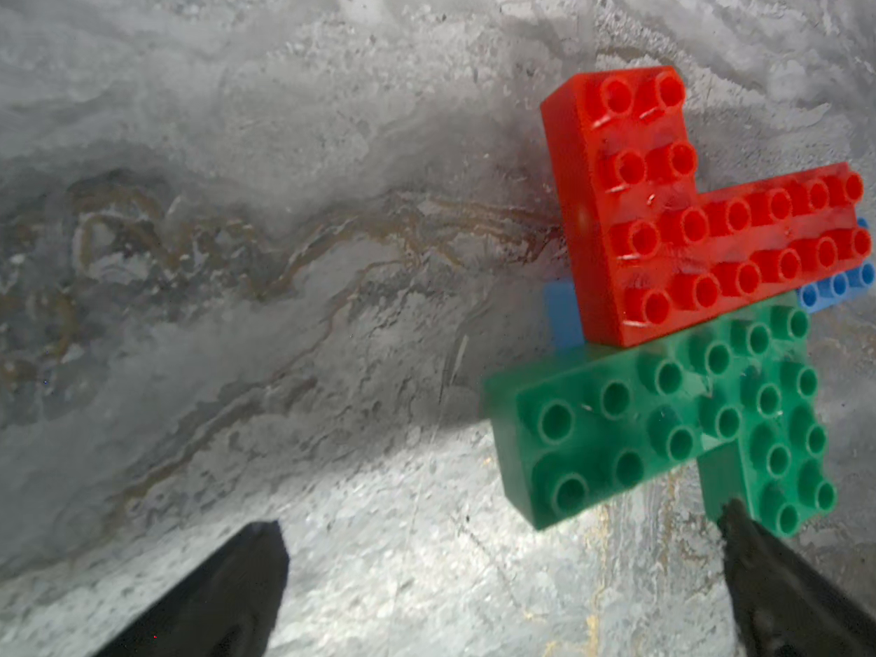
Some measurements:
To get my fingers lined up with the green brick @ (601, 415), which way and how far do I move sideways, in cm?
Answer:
That's 2.2 cm to the right.
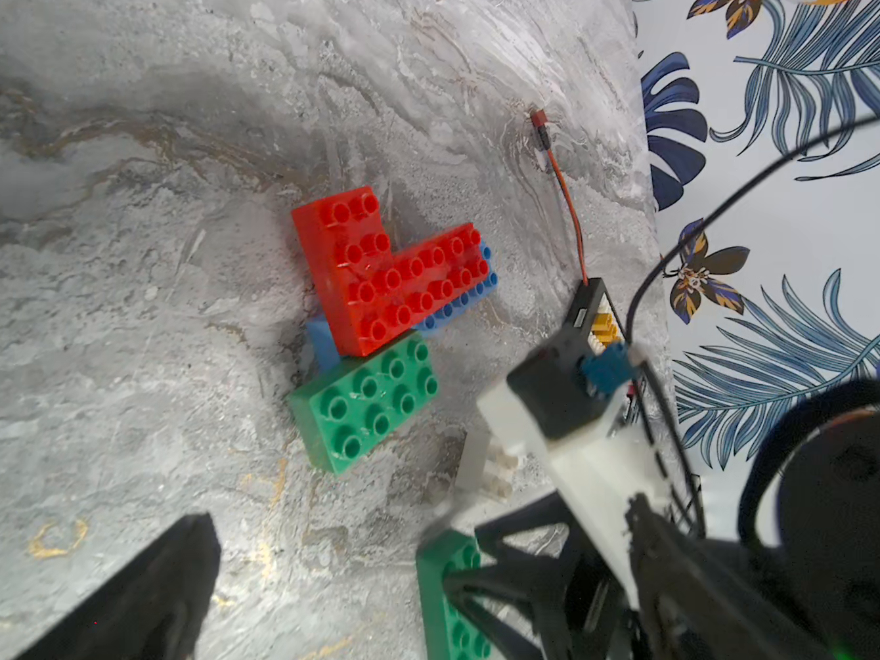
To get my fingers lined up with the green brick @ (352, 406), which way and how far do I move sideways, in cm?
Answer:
That's 2.9 cm to the left.
